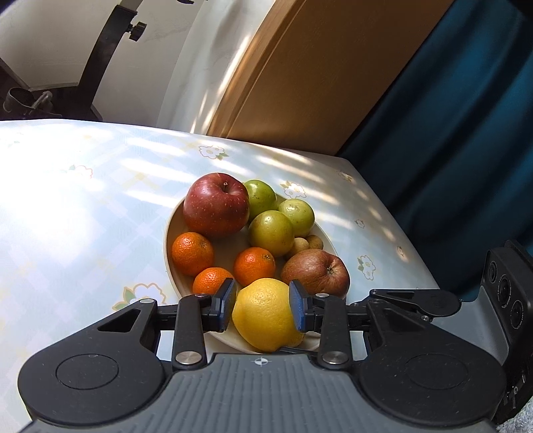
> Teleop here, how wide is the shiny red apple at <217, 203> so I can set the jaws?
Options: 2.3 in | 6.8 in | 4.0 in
2.3 in
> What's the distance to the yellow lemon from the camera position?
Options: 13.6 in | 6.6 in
6.6 in
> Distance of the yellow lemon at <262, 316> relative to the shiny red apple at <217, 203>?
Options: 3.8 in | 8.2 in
3.8 in
